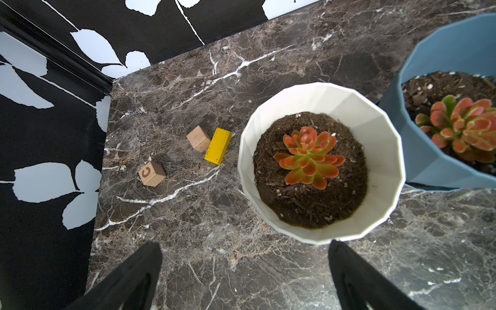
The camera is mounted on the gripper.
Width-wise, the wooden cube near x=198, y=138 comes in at 4 centimetres.
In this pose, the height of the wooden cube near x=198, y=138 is 3 centimetres.
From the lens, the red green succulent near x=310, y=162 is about 17 centimetres away.
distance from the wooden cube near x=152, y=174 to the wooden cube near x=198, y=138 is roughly 10 centimetres
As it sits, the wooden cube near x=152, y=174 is 3 centimetres tall.
